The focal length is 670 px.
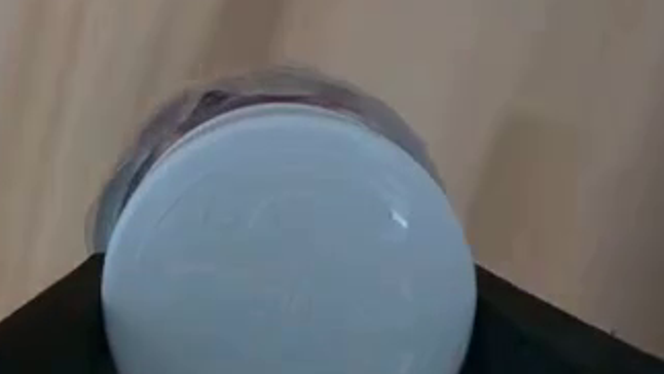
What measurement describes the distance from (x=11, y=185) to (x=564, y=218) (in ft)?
0.854

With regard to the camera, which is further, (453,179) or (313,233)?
(453,179)

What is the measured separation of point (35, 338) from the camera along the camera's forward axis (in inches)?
2.76

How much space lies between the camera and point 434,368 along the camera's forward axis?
91 millimetres

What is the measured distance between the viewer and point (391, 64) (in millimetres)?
312

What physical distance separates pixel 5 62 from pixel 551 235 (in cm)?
26.8

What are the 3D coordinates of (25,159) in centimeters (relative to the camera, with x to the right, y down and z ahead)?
(-14.1, -1.3, 28.9)

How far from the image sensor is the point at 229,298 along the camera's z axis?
0.083 m

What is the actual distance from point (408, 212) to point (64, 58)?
24.6 centimetres

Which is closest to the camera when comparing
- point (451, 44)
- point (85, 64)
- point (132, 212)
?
point (132, 212)

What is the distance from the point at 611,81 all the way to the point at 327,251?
11.14 inches

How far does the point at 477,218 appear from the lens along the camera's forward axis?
0.329 metres

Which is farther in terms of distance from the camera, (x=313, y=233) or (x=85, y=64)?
(x=85, y=64)

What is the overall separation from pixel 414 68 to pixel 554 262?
115mm

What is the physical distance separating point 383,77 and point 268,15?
0.196 feet

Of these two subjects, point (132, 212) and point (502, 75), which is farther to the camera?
point (502, 75)

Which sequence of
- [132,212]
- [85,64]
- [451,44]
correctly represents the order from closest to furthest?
[132,212]
[85,64]
[451,44]

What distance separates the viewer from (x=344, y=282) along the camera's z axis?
0.086 m

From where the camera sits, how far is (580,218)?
338mm

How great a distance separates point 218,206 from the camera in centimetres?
8.2

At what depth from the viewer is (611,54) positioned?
0.329 meters

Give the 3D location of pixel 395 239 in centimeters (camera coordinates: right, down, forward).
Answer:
(0.8, 0.7, 8.7)

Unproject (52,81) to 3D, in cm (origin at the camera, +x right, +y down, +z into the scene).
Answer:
(-12.7, -4.8, 28.7)
